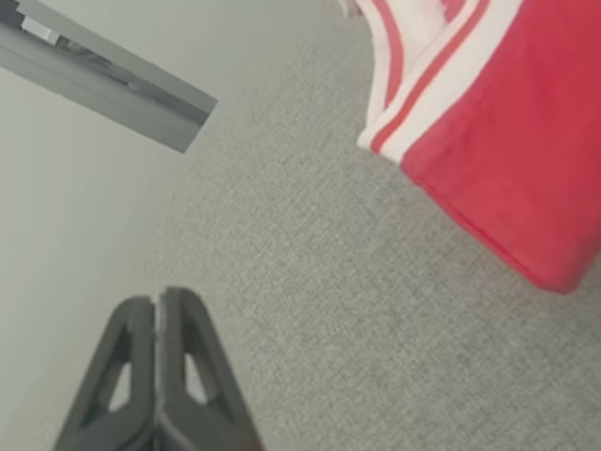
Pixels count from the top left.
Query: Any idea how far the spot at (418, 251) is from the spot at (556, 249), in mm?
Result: It's about 98 mm.
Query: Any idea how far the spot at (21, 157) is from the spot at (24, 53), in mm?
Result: It's about 113 mm.
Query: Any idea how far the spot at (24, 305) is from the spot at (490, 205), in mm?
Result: It's about 768 mm.
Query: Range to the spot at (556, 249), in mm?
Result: Roughly 149 mm from the viewpoint.
